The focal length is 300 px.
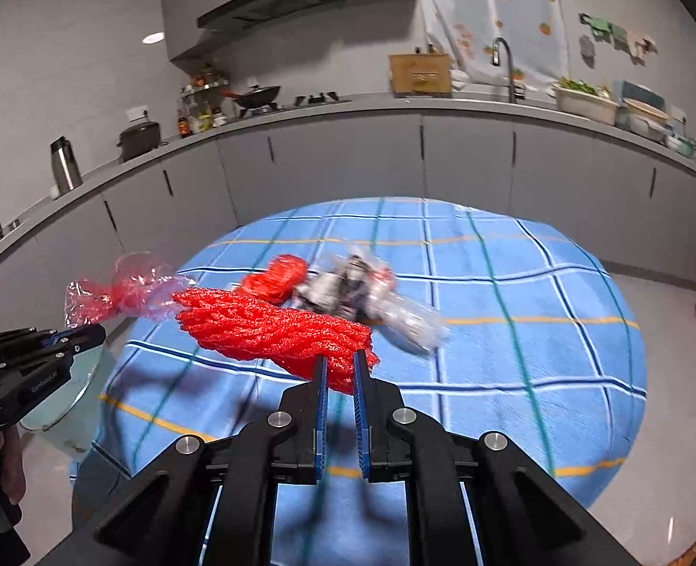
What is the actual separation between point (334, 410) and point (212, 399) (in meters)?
0.109

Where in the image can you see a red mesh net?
(272, 332)

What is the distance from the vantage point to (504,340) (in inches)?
9.84

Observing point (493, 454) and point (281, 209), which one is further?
point (281, 209)

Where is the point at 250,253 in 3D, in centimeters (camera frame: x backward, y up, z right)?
(-43.6, 4.6, -14.8)

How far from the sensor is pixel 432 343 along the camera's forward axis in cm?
24.9

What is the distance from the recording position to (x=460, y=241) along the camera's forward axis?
400mm

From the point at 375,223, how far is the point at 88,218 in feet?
4.313

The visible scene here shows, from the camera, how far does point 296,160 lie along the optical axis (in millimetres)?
1540

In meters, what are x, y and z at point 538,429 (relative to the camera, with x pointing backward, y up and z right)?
(-0.168, -0.107, 0.142)

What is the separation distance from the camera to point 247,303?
0.147m

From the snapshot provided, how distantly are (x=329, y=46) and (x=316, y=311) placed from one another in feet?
6.688

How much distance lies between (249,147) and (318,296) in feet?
5.394

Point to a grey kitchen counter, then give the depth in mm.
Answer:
[388, 104], 1191 mm

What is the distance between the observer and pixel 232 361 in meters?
0.268

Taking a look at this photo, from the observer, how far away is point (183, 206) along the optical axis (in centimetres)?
149.2

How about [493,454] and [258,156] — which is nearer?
[493,454]

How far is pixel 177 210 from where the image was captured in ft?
4.803

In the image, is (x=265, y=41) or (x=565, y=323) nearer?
(x=565, y=323)
